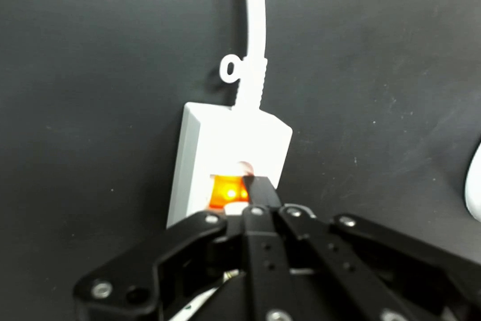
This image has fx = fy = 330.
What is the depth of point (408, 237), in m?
0.11
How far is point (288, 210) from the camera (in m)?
0.13
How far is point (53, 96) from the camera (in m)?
0.17
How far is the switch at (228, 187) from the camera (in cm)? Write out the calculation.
True size ≈ 1.5 cm
Opposite edges: (228, 204), (229, 176)
Size in pixels = √((229 − 228)² + (204 − 176)²) = 28 px
Distance = focal length × true size ÷ size in pixels = 330 × 1.5 ÷ 28 = 17.7 cm
